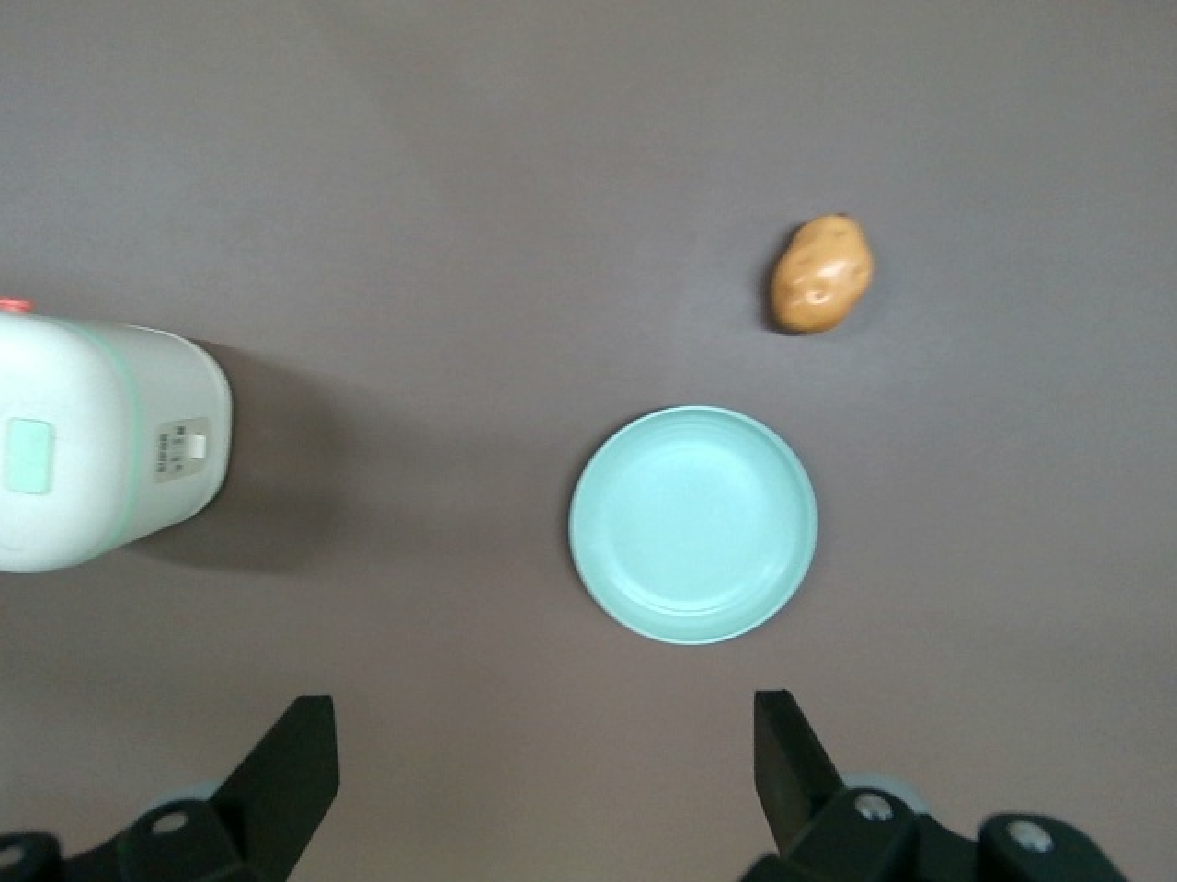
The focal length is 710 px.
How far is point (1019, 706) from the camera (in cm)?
61.6
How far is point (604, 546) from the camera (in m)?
0.593
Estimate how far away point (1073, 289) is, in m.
0.578
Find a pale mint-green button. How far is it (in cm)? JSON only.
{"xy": [30, 436], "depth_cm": 41.7}
